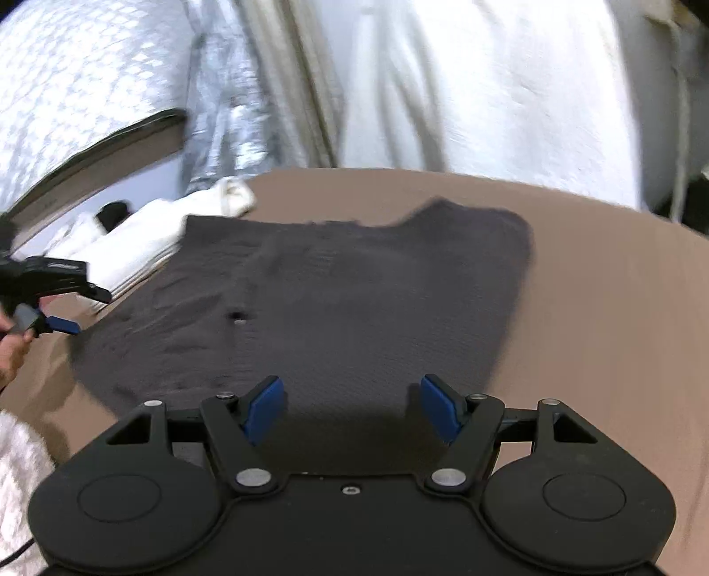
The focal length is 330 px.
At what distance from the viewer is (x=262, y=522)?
44mm

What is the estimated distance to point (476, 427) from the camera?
0.240ft

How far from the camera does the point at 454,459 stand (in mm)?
61

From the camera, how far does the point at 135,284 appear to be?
48.7 cm

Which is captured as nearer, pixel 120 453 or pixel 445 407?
pixel 120 453

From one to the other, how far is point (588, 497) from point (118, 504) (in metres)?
0.087

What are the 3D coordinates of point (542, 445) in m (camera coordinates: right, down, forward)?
(0.047, 0.034, 0.062)

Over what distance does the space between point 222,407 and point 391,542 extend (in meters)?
0.061

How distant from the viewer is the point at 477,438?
0.068 m

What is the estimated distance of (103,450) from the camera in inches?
2.11

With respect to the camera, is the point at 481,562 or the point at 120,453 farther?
the point at 120,453

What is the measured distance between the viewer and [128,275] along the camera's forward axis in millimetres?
477

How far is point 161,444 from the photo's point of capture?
6.3cm

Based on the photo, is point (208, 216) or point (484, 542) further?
point (208, 216)

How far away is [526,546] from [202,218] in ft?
1.878

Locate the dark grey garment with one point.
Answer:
[355,301]

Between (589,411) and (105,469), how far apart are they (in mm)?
281

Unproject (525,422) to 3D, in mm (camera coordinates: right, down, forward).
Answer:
(53, 34, 81)
